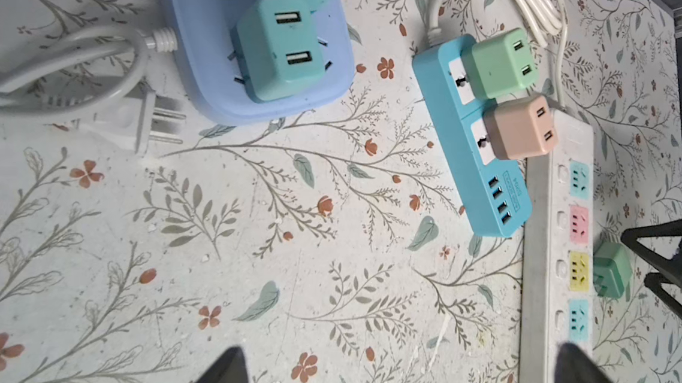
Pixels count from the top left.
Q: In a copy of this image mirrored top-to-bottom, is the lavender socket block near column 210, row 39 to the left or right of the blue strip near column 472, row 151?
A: left
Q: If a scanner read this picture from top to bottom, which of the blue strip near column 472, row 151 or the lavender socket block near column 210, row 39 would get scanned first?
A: the lavender socket block
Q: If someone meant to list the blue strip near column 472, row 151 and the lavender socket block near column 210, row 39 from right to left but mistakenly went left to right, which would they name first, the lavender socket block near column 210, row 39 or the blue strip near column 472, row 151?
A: the lavender socket block
